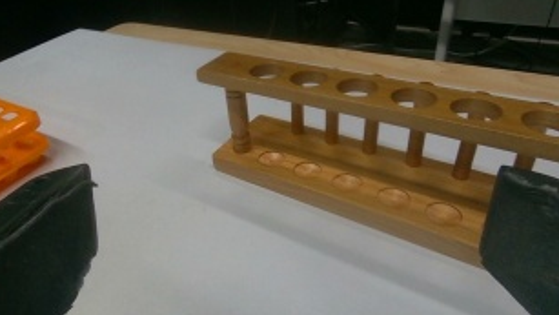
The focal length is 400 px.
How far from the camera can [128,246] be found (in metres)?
0.251

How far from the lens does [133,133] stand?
1.193ft

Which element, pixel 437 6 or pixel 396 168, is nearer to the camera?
pixel 396 168

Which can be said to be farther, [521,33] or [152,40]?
[521,33]

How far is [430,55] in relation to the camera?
1.918 meters

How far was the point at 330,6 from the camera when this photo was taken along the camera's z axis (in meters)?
1.986

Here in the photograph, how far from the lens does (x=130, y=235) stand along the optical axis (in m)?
0.259

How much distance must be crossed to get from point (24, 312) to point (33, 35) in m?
1.391

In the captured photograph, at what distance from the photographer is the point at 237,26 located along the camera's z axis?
1647 mm

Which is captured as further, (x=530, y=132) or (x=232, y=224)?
(x=232, y=224)

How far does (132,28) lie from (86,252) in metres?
0.693

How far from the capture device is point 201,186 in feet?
0.971

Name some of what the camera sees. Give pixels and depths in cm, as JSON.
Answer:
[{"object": "wooden rack", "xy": [410, 122], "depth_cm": 20.3}]

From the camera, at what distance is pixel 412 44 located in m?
2.044

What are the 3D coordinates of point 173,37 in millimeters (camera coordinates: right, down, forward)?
(-173, -196, 631)

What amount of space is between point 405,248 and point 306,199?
0.226ft

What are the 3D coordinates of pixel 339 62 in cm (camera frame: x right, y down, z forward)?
(7.4, -11.9, 50.3)

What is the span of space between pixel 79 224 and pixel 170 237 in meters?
0.187
